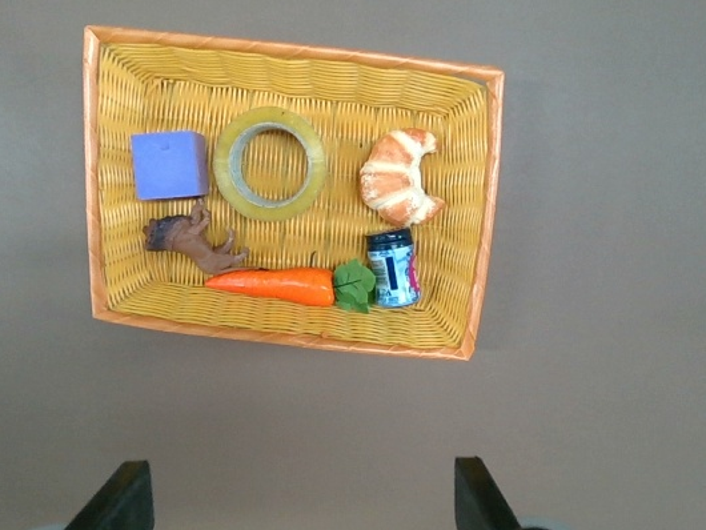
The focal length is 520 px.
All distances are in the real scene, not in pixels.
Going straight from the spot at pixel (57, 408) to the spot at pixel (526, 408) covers 21.6 in.
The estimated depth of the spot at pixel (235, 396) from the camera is 23.2 in.
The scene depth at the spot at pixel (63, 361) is 22.9 in.
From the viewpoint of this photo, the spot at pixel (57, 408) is 23.1 in away.
